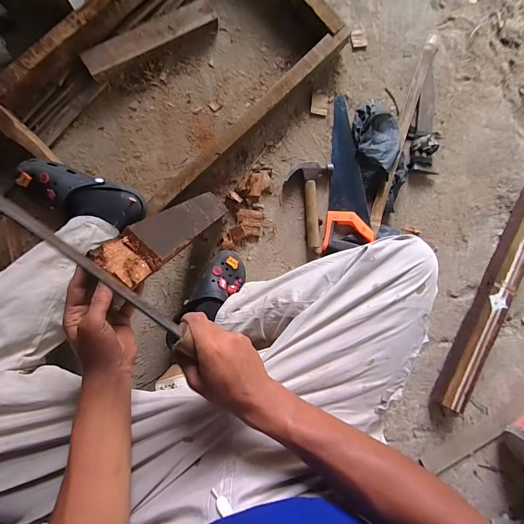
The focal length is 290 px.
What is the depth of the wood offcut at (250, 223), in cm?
74.0
